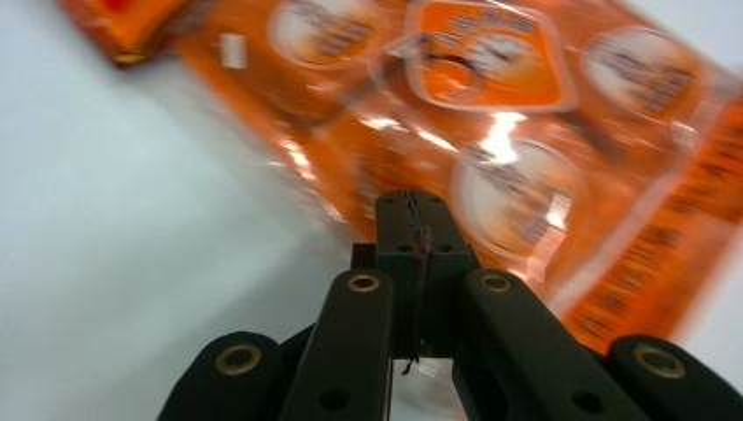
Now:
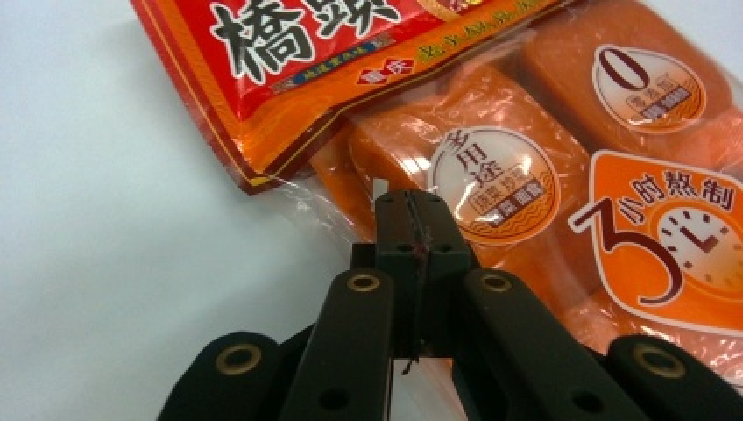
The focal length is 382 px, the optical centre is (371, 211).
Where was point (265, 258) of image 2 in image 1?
[167, 123]
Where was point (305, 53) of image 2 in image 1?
out of view
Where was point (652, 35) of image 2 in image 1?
out of view
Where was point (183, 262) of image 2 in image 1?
[91, 131]
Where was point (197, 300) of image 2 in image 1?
[107, 159]
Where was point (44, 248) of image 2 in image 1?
out of view
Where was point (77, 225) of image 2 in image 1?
out of view
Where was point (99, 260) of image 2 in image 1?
[10, 136]
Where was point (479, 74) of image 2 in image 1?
out of view
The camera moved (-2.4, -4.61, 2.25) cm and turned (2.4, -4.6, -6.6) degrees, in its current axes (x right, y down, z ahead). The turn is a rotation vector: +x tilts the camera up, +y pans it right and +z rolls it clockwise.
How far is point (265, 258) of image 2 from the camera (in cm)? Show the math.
In image 1: (167, 123)
Lens distortion: small
With the camera's turn undone = (167, 123) rotated by (-2.4, 4.6, 6.6) degrees = (216, 123)
Disparity in y = 123 − 258 = -135 px
Pixels from centre = 123 − 211 = -88 px
Depth = (focal length × move down − pixels from centre × move ahead) ÷ disparity = (382 × (-4.61) − (-88) × 2.25) ÷ (-135) = (-1761.02 − (-198)) ÷ (-135) = -1563.02 ÷ (-135) = 11.6 cm
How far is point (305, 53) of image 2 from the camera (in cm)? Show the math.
In image 1: out of view, so can't triangulate
Depth by eye ≈ 11.0 cm
